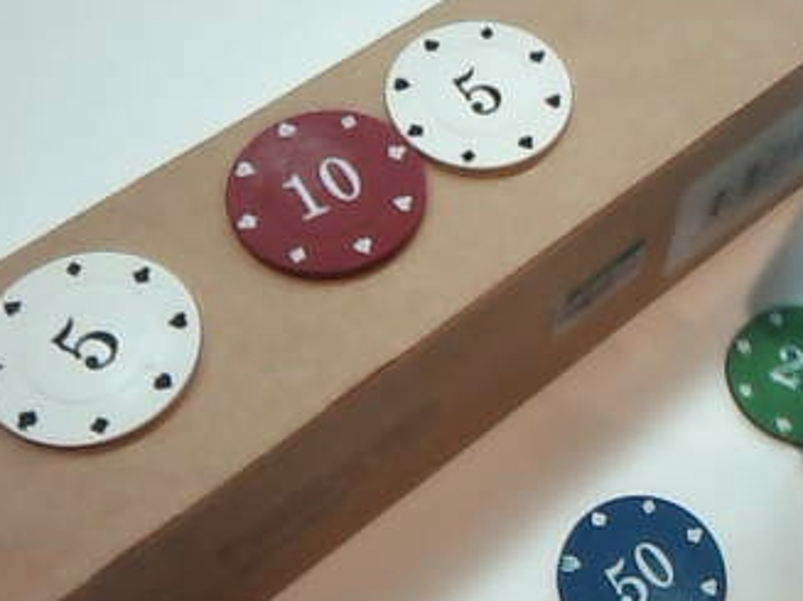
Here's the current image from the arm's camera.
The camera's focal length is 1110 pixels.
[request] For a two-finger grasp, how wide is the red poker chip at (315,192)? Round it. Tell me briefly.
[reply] I'd put it at 4 cm.
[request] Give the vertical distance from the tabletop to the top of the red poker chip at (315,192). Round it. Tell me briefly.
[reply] Its top is 7 cm up.
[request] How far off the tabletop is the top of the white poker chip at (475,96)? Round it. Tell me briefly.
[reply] It reaches 7 cm.
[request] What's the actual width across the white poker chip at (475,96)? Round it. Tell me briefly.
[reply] Just about 4 cm.
